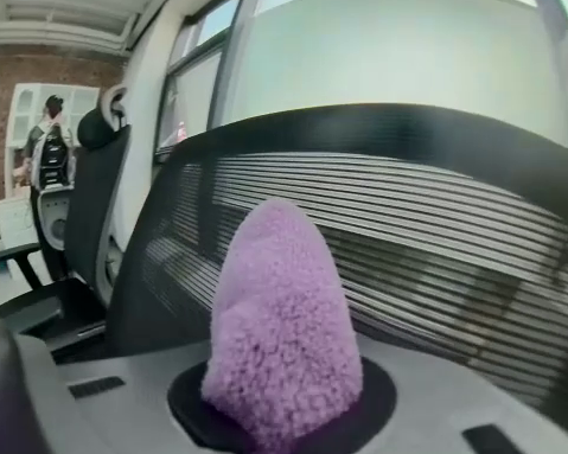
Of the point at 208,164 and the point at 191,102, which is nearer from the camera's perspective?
the point at 208,164

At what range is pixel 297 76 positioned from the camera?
719 millimetres

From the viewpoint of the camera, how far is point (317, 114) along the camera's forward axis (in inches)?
5.16

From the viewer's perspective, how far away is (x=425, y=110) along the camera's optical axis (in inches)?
3.32

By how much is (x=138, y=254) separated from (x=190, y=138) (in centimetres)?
19.2

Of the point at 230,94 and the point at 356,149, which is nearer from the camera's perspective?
the point at 356,149

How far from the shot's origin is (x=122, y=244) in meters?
1.380

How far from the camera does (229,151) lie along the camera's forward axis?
18.9 centimetres

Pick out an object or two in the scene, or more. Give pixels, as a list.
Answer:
- cloth (285, 318)
- slatted mesh (461, 225)

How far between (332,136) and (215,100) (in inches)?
43.32

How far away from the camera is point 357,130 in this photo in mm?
114

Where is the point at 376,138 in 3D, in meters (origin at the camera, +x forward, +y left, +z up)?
(0.107, -0.063, 0.061)

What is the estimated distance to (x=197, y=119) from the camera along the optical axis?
1244 mm

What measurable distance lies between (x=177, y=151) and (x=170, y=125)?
1741mm

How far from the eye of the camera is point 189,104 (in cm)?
129.4

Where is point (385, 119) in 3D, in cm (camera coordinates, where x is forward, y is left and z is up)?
(10.1, -6.8, 7.3)

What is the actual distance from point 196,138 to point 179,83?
187.8cm

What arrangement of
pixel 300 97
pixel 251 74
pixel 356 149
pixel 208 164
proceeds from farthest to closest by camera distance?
pixel 251 74 > pixel 300 97 > pixel 208 164 > pixel 356 149
